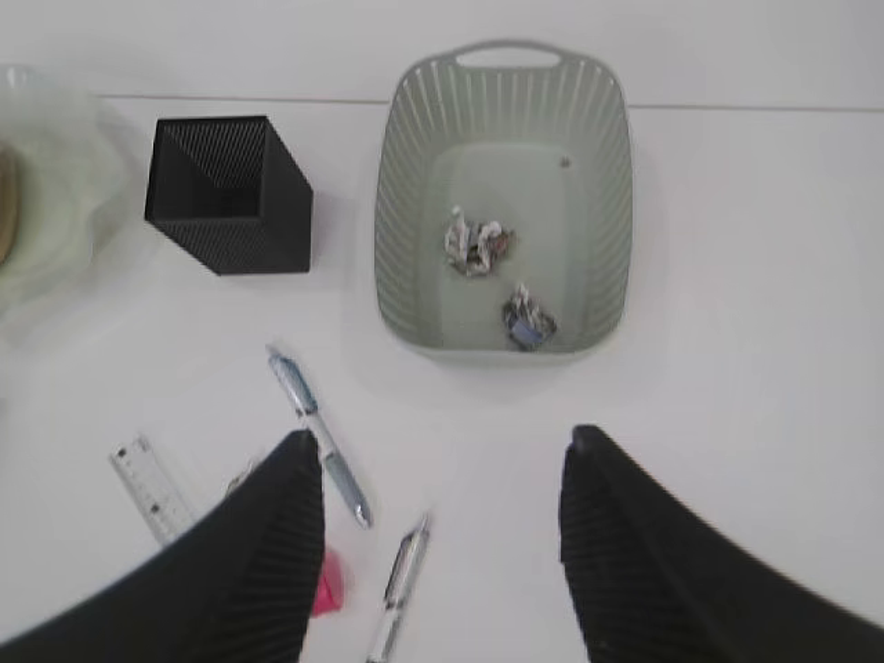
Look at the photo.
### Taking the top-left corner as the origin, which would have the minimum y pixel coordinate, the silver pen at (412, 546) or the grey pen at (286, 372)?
The grey pen

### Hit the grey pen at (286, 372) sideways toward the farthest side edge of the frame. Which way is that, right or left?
Right

